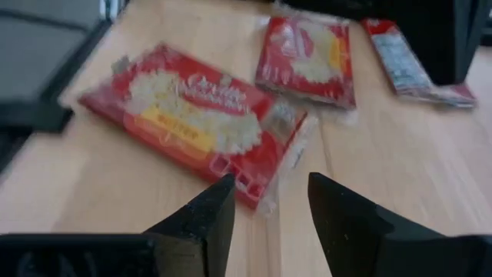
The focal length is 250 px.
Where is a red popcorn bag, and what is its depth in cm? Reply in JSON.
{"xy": [304, 66], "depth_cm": 26.1}
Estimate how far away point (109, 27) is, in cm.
27.0
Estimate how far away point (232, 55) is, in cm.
27.5
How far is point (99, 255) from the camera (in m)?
0.04
